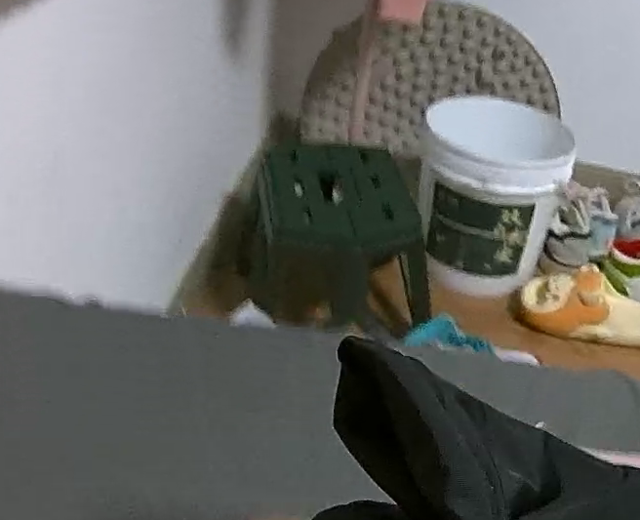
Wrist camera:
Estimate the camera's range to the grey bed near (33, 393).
12.3 inches.

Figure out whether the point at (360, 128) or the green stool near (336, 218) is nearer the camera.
The green stool near (336, 218).

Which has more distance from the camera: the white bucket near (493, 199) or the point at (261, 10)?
The point at (261, 10).

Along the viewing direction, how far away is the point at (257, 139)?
Estimated at 47.9 inches.

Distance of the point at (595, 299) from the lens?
Roughly 38.5 inches.

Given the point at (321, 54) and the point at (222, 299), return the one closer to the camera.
The point at (222, 299), by the look of it.

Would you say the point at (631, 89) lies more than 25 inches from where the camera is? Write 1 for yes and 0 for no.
1

